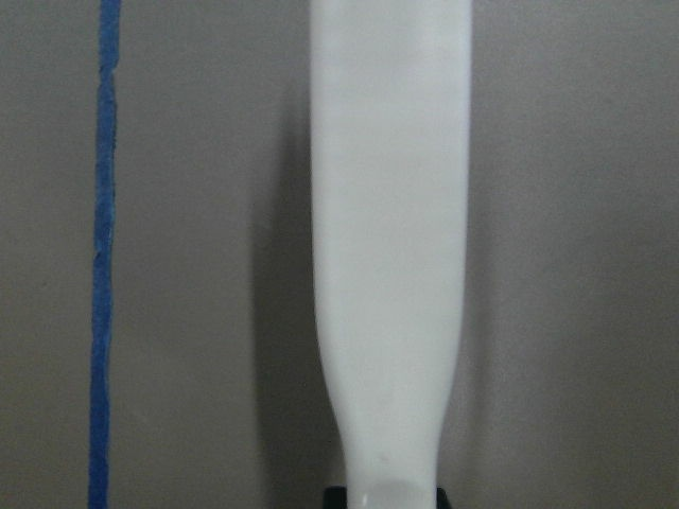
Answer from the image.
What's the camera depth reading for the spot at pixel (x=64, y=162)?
23.4cm
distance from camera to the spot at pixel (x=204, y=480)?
23.6cm
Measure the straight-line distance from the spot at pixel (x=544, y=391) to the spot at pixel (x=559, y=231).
7.6cm
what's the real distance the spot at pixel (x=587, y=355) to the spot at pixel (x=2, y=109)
30.2cm
